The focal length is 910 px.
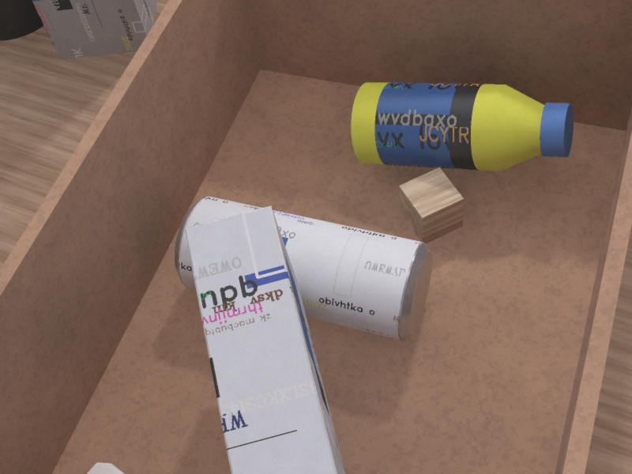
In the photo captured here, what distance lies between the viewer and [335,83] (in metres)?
0.613

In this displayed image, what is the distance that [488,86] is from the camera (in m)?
0.513

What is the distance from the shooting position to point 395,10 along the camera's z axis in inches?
21.41

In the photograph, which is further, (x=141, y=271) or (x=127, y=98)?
(x=141, y=271)

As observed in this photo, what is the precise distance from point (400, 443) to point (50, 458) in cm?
18.0

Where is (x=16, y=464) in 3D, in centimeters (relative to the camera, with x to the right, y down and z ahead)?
(-14.5, 11.0, 43.9)

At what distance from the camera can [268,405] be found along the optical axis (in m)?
0.357

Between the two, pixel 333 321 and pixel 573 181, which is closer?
pixel 333 321

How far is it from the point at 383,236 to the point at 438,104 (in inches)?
3.53

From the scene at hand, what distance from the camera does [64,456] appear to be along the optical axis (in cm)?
47.8

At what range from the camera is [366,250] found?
1.531 feet

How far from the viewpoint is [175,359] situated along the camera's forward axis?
1.653ft

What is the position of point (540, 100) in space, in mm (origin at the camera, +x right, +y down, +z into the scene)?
(140, -85, 564)

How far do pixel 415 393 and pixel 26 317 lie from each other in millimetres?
200

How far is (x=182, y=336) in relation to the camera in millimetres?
511

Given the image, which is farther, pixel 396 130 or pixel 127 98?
pixel 396 130

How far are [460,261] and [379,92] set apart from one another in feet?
0.360
